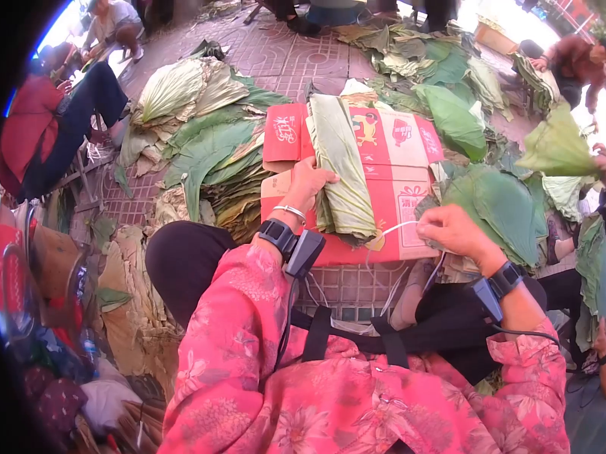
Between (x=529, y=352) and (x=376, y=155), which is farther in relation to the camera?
(x=376, y=155)

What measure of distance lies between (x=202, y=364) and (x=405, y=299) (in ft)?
1.874

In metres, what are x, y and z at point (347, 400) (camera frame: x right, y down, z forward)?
(0.038, 0.179, 0.187)

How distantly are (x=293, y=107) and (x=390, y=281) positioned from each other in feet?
1.861

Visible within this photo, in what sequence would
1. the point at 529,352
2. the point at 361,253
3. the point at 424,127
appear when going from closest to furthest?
the point at 529,352 → the point at 361,253 → the point at 424,127

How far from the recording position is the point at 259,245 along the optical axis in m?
0.312

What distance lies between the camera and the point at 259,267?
0.294 meters

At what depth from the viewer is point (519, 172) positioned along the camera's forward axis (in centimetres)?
67.0

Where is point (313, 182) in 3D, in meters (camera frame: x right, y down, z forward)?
(0.015, -0.072, 0.367)

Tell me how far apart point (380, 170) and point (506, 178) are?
1.325 ft

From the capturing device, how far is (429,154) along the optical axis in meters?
0.509

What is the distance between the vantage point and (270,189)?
18.82 inches

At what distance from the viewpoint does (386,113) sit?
53.9 centimetres

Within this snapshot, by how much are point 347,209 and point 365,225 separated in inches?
1.83

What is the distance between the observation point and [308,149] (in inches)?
19.28

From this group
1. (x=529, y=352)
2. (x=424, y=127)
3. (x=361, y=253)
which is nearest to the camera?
(x=529, y=352)

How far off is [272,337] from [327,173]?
0.275 metres

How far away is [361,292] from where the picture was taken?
26.00 inches

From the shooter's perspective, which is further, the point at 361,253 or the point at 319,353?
the point at 361,253

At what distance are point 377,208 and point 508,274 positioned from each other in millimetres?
309

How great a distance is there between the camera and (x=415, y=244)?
47.0 centimetres

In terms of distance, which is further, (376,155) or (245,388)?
(376,155)

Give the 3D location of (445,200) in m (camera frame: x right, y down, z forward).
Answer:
(0.327, -0.064, 0.463)
